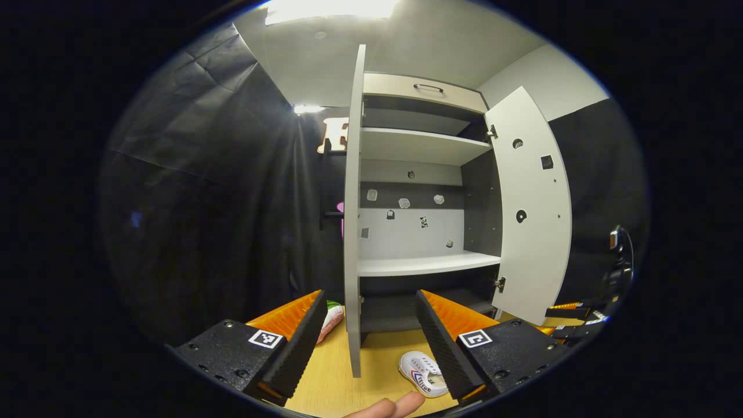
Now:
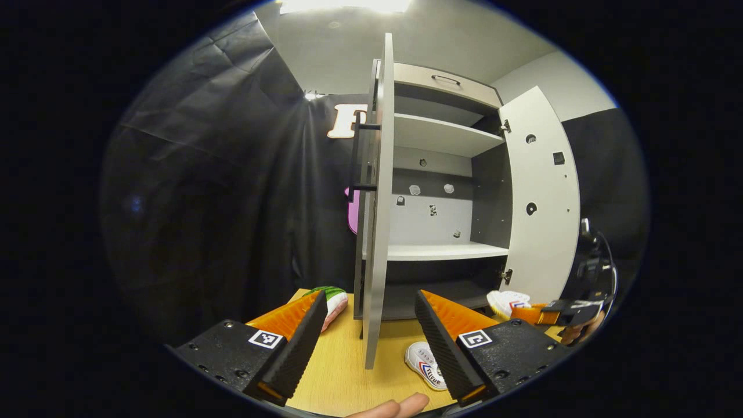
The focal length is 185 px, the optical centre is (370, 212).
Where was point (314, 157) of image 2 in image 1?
[306, 173]
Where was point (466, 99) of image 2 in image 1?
[450, 107]
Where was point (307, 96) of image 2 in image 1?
[296, 111]
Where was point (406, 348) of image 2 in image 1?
[399, 357]
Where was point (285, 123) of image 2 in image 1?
[275, 141]
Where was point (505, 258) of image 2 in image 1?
[497, 266]
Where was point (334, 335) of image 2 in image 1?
[330, 346]
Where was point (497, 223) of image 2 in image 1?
[489, 232]
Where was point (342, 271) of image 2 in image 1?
[338, 285]
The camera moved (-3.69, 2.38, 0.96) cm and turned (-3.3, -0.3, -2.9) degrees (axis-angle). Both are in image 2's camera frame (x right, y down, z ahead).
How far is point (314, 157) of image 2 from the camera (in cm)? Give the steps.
In image 1: (306, 173)
Lens distortion: too large to triangulate
Estimated depth: about 102.9 cm
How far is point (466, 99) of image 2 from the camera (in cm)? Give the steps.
In image 1: (450, 107)
Lens distortion: too large to triangulate
Estimated depth: about 48.2 cm
